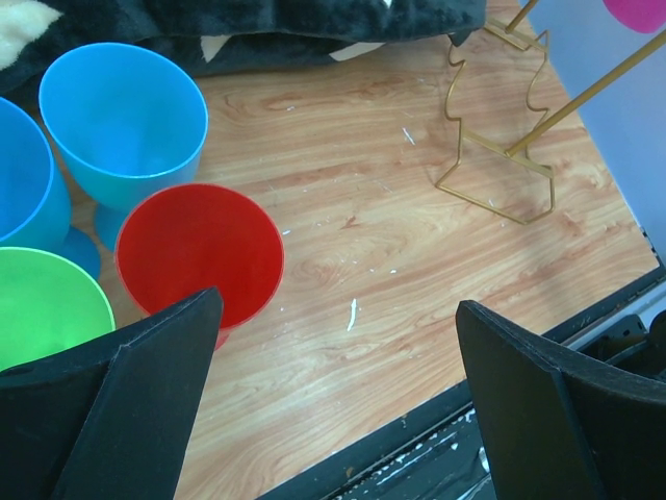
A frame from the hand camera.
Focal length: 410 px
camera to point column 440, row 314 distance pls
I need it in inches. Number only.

17.9

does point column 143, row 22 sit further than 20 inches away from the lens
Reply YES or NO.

NO.

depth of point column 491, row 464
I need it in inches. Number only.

4.4

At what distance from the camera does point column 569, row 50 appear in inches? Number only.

29.7

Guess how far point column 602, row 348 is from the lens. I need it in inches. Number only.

20.3

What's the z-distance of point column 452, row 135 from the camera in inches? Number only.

21.8

